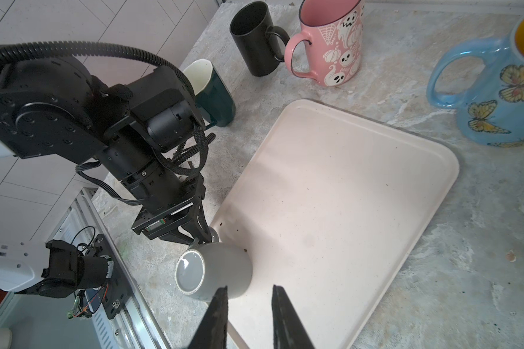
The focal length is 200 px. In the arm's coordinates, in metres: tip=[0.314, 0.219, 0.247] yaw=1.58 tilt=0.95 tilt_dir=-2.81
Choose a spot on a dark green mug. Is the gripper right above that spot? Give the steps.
Dark green mug: at (214, 98)
Spot straight below the gripper: (316, 283)
Offset right in the picture ≈ -0.144 m
Offset up in the picture ≈ 0.302 m
Picture right, in the arm's axes = (cos(yaw), sin(yaw)) = (cos(1.58), sin(1.58)) = (-0.009, 1.000)
Picture up, in the arm's axes = (-sin(yaw), cos(yaw)) = (-1.000, -0.009)
Move = offset right · picture right + offset up · picture up = -0.144 · (-0.009, 1.000) + 0.302 · (-1.000, -0.009) = (-0.301, -0.147) m
New position = tip + move = (0.314, 0.219) + (-0.301, -0.147) = (0.013, 0.072) m
Distance to move = √((-0.301)² + (-0.147)²) = 0.335 m
Lined up (within 0.02 m)? 0.335 ≥ 0.02, so no
